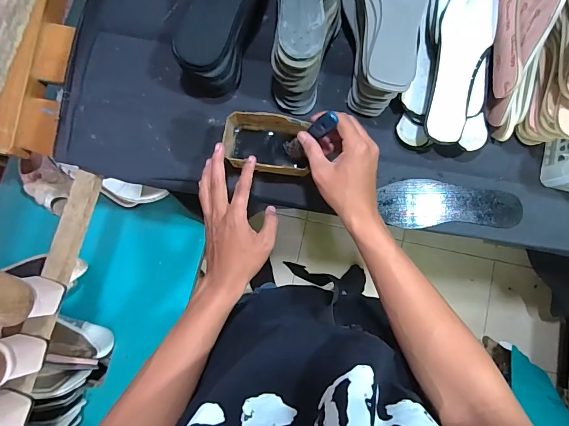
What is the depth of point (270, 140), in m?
0.49
